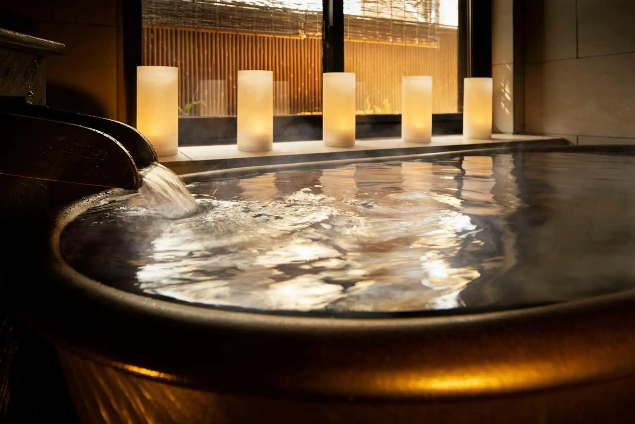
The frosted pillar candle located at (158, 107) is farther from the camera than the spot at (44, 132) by 0.7 m.
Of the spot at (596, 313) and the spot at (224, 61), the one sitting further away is the spot at (224, 61).
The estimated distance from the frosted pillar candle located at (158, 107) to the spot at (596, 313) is 1.0 m.
